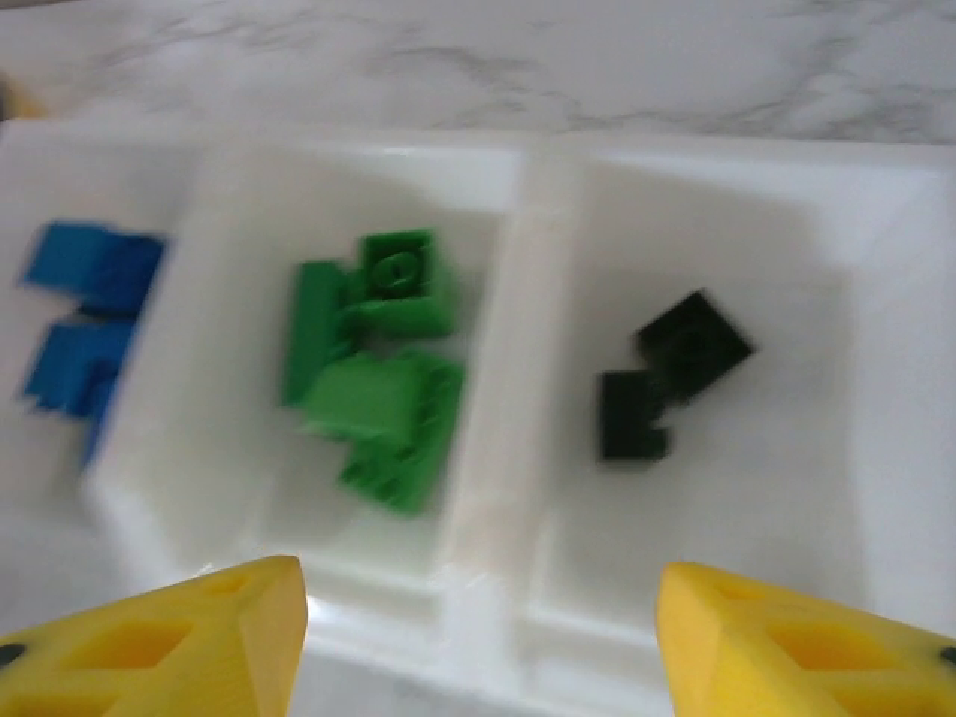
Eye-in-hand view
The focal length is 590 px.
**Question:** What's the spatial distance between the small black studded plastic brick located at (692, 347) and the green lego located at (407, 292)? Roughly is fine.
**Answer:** around 11cm

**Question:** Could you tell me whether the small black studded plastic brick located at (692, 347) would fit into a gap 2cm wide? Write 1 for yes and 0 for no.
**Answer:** 0

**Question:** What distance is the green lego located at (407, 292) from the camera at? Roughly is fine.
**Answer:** around 23cm

